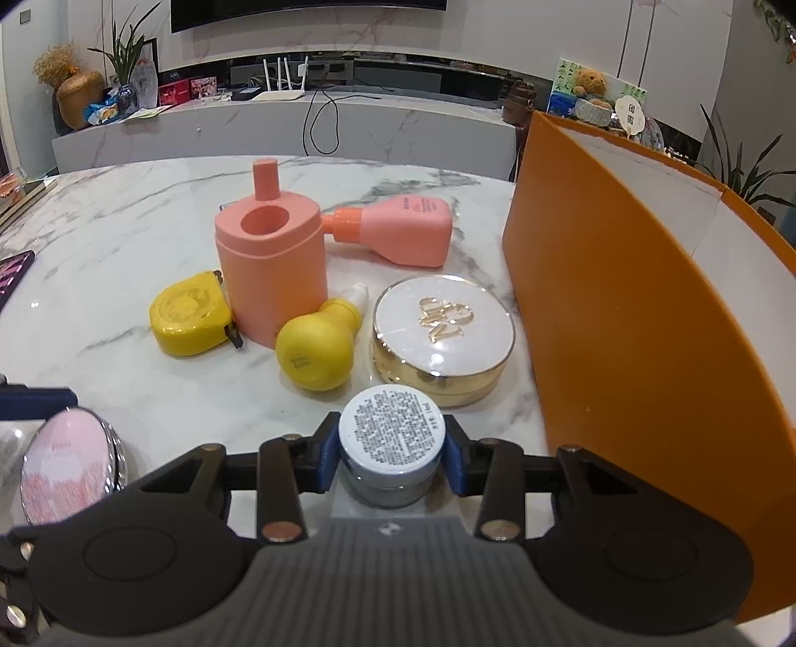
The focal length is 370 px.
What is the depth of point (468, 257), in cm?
27.8
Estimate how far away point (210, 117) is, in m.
1.19
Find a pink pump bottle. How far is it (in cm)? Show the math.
Location: (410, 230)
Opposite edges: (384, 257), (390, 199)
Size in the image = sqrt((390 - 384)^2 + (257 - 199)^2) = 58 px
Physical size: about 4.1 cm
Depth = focal length * physical size / size in the image = 370 * 4.1 / 58 = 26.2 cm
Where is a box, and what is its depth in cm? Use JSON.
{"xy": [175, 93], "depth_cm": 126.2}
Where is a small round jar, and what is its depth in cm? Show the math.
Location: (391, 430)
Opposite edges: (338, 434), (439, 458)
Size in the image = sqrt((439 - 338)^2 + (458 - 434)^2) = 104 px
Physical size: about 3.1 cm
Depth = focal length * physical size / size in the image = 370 * 3.1 / 104 = 11.0 cm
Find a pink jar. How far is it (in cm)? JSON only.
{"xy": [258, 221], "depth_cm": 16.3}
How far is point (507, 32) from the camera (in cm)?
99.0
